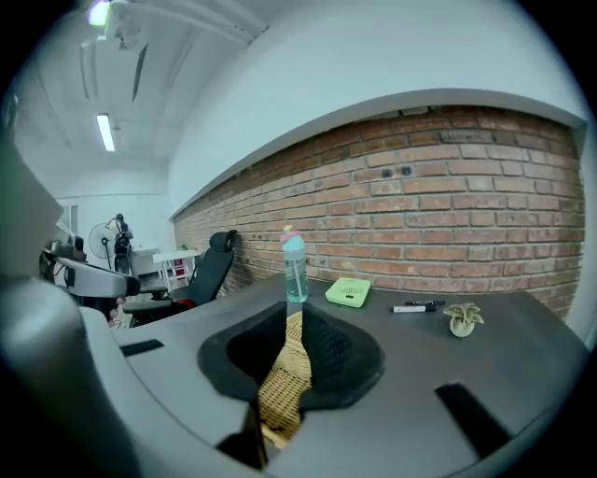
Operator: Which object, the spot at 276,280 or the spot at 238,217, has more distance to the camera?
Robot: spot at 238,217
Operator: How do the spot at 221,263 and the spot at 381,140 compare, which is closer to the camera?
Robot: spot at 381,140
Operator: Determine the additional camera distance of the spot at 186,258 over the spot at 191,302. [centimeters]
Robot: 70
